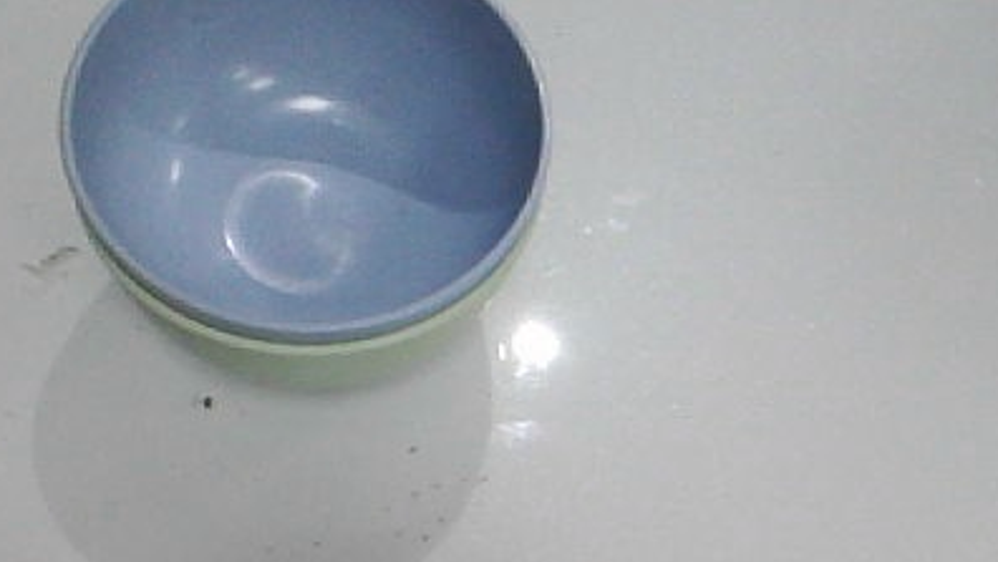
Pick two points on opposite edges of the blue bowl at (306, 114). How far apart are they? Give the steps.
Physical size ≈ 13.2 cm
Opposite edges: (64, 138), (545, 138)
Size in pixels = 545 - 64 = 481 px
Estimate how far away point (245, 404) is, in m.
0.384
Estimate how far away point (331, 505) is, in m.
0.369
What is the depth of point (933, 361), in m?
0.402
